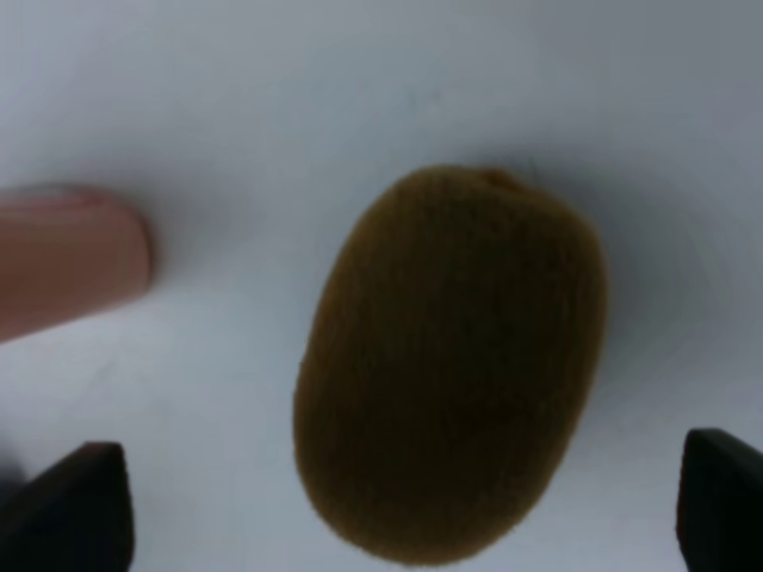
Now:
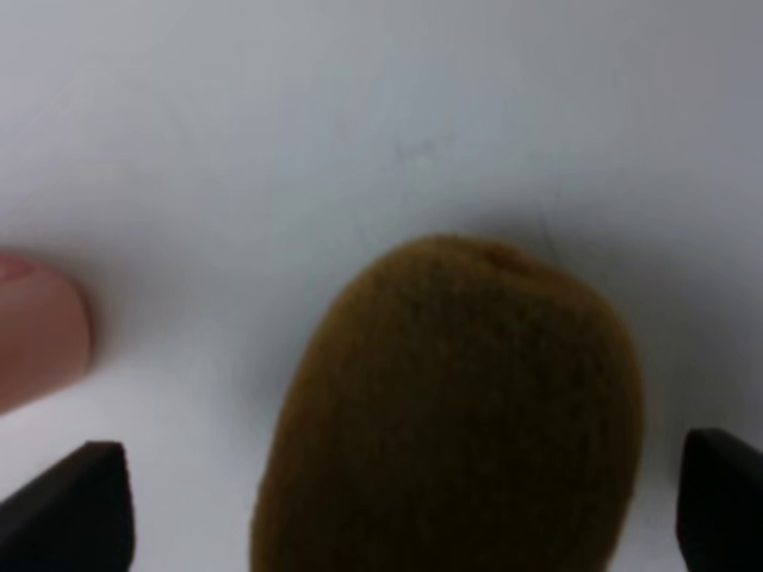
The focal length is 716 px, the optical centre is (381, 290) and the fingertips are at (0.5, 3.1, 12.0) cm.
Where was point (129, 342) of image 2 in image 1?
[184, 264]
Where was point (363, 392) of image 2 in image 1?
[388, 278]
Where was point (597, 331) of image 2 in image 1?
[571, 231]
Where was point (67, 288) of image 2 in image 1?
[131, 216]
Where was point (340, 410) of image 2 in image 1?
[369, 295]
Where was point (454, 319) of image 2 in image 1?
[459, 219]
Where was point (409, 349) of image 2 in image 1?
[424, 243]
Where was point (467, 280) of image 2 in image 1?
[470, 190]
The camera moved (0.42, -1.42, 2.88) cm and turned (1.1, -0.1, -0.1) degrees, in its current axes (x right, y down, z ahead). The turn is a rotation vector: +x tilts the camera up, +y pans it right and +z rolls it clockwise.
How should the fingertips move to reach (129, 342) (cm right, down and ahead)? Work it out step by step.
Same point in image 1: (184, 264)
Lens distortion: small
Without the rotation = (184, 264) rotated by (-1.1, 0.1, 0.1) degrees = (185, 277)
Disparity in y = 277 - 342 = -65 px
Pixels from centre = 277 - 290 = -13 px
Depth = (focal length × move down - pixels from centre × move ahead) / disparity = (716 × (-1.42) - (-13) × 2.88) / (-65) = (-1016.72 - (-37.44)) / (-65) = -979.28 / (-65) = 15.1 cm
Right of the camera = (x - centre x) × depth / focal length = (129 - 381) × 15.1 / 716 = -5.3 cm
Down from the camera = (y - centre y) × depth / focal length = (342 - 290) × 15.1 / 716 = 1.1 cm
Offset = (right, down, depth) - fingertips = (-5.3, 1.1, 15.1) - (0.5, 3.1, 12.0) = (-5.8, -2.0, 3.1) cm
Would the fingertips close on that exact spot? no
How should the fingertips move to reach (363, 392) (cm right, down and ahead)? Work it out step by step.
Same point in image 1: (388, 278)
Lens distortion: small
Without the rotation = (388, 278) rotated by (-1.1, 0.1, 0.1) degrees = (389, 292)
Disparity in y = 292 - 392 = -100 px
Pixels from centre = 292 - 290 = 2 px
Depth = (focal length × move down - pixels from centre × move ahead) / disparity = (716 × (-1.42) - 2 × 2.88) / (-100) = (-1016.72 - 5.76) / (-100) = -1022.48 / (-100) = 10.2 cm
Right of the camera = (x - centre x) × depth / focal length = (363 - 381) × 10.2 / 716 = -0.3 cm
Down from the camera = (y - centre y) × depth / focal length = (392 - 290) × 10.2 / 716 = 1.5 cm
Offset = (right, down, depth) - fingertips = (-0.3, 1.5, 10.2) - (0.5, 3.1, 12.0) = (-0.8, -1.6, -1.8) cm
Would the fingertips close on that exact spot? no
